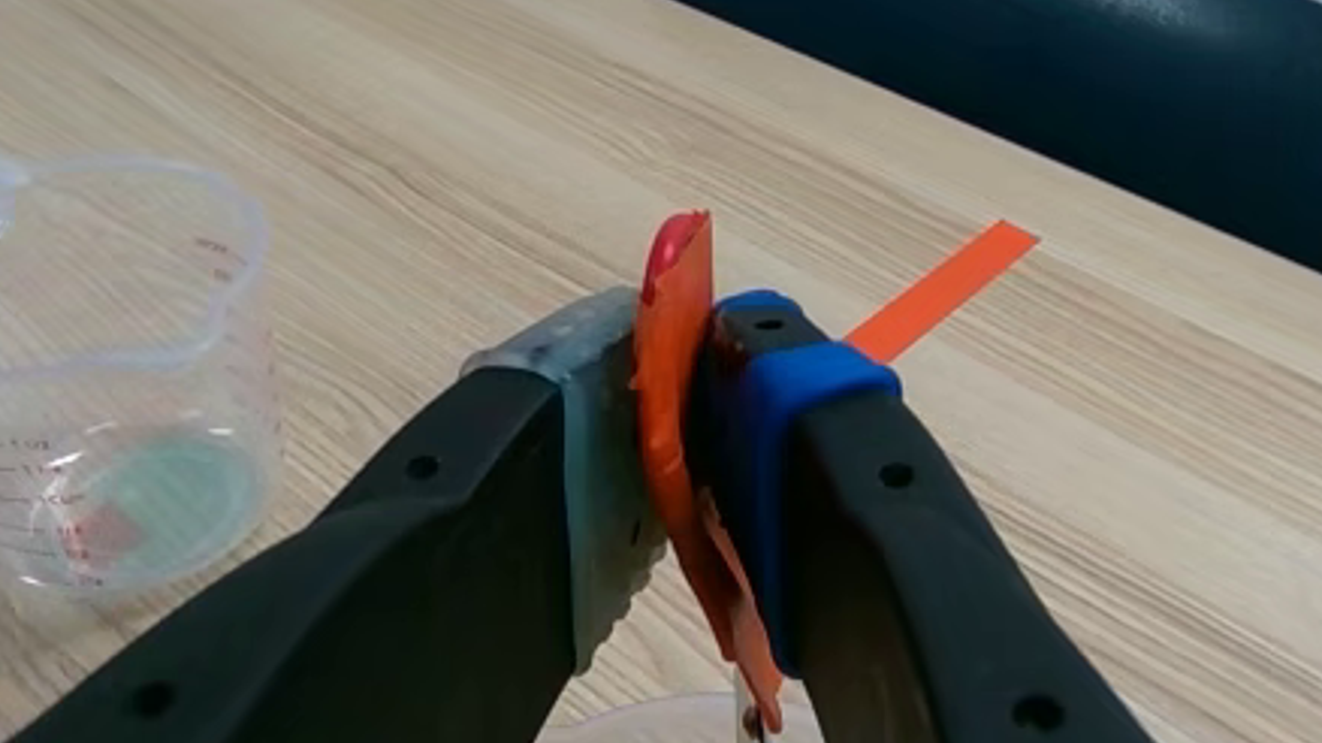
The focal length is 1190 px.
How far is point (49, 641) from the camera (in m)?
0.29
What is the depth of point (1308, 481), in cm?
38.9
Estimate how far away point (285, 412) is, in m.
0.37
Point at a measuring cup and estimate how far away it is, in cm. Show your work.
Position in the image: (52, 330)
Endpoints: (49, 164), (49, 584)
Apparent size = 584 - 164 = 420 px
Physical size ≈ 10.9 cm
Distance = focal length * physical size / apparent size = 1190 * 10.9 / 420 = 30.9 cm
